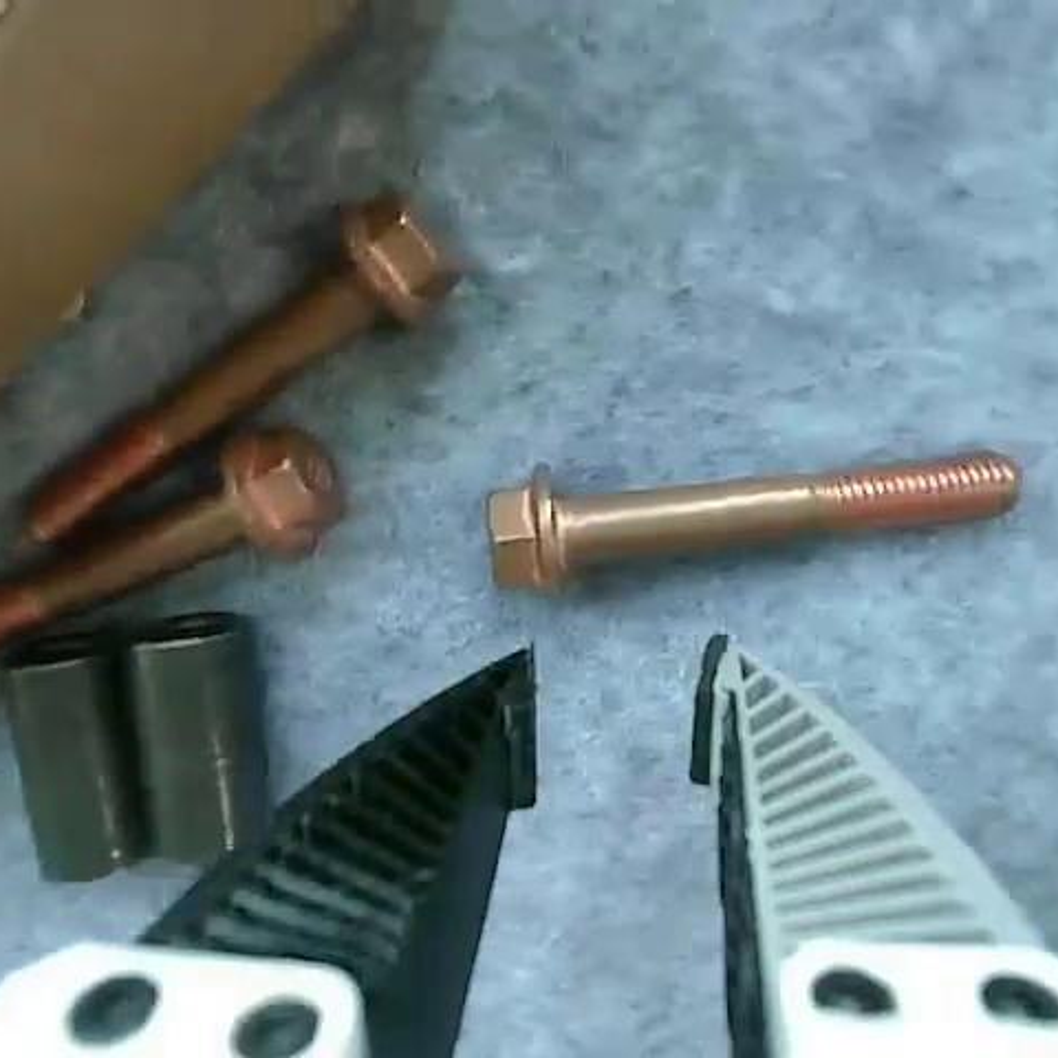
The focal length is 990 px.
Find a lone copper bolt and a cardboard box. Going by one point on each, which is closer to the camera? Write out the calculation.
Lone copper bolt: pixel (750, 512), depth ≈ 13.6 cm
Cardboard box: pixel (60, 155), depth ≈ 11.1 cm
Depths: 11.1 < 13.6
Closer to the camera: cardboard box
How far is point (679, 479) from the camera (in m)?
0.144
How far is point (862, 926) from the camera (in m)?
0.082
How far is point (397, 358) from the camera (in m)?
0.144
